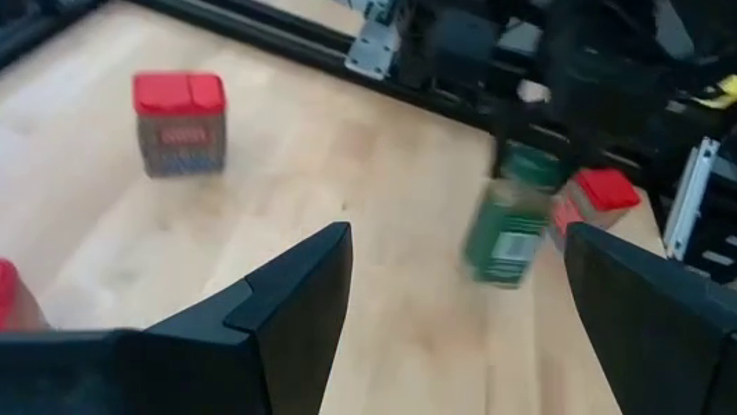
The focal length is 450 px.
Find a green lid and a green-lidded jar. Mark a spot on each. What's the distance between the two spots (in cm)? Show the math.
Green lid: at (533, 166), depth ~ 31.0 cm
Green-lidded jar: at (515, 206), depth ~ 31.4 cm
Difference in the image plane ~ 3.0 cm
Depth difference = 31.4 - 31.0 = 0.4 cm
Straight-line distance = sqrt(difference in the image plane**2 + depth difference**2) = sqrt(3.0**2 + 0.4**2) = 3.0 cm
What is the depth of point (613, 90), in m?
0.22
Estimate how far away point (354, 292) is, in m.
0.38
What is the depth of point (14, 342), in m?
0.04
